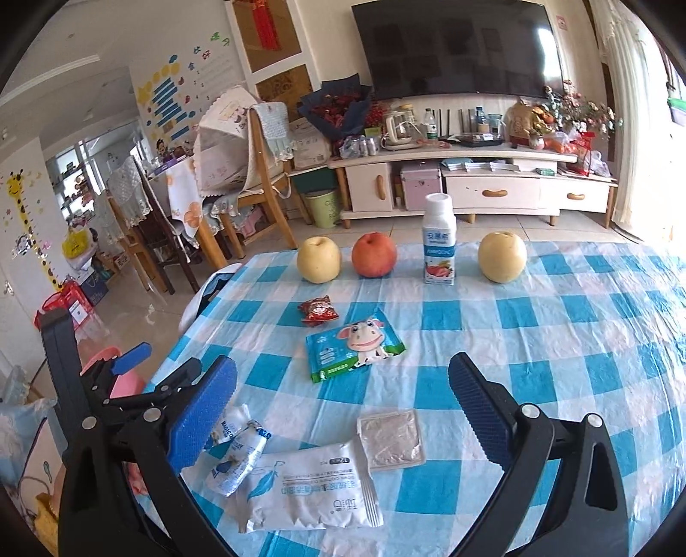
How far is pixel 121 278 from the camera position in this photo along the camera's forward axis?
2.37 meters

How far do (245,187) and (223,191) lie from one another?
20.8cm

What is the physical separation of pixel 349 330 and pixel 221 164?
1463mm

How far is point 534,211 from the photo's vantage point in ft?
3.87

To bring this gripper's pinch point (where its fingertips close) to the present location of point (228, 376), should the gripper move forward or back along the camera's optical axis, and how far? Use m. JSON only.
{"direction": "back", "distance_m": 0.031}

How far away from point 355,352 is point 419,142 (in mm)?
1380

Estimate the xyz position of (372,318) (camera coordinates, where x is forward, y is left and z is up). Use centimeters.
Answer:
(33.9, -3.6, -4.6)

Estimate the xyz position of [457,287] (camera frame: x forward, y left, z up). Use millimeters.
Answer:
(383, -173, -6)

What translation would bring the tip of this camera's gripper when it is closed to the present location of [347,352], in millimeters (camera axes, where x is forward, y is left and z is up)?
(180, -2, -46)

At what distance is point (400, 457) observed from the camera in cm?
20.4

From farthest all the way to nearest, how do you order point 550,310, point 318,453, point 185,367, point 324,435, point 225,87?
point 225,87, point 550,310, point 324,435, point 318,453, point 185,367

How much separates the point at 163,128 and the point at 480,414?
9.814 ft

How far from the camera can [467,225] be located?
55.19 inches

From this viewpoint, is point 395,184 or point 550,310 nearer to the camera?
point 550,310

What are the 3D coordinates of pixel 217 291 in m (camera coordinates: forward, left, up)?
(0.558, 0.293, -0.018)

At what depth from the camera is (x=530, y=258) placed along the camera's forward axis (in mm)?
387

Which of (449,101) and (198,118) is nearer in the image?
(449,101)

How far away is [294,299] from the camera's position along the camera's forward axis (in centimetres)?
45.4

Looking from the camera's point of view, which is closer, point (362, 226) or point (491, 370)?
point (491, 370)

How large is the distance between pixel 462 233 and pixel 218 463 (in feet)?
4.75

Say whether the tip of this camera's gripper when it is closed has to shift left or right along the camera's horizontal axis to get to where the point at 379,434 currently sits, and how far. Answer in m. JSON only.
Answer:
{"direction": "right", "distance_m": 0.033}

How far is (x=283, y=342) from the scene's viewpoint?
37.6 centimetres

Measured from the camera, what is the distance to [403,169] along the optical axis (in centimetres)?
131.5

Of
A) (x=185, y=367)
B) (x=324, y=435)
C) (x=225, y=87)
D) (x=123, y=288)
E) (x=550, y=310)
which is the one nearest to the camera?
(x=185, y=367)

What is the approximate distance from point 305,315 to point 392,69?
153.6 cm

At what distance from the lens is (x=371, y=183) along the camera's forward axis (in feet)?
4.63

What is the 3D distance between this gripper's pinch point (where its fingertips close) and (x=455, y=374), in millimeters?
54
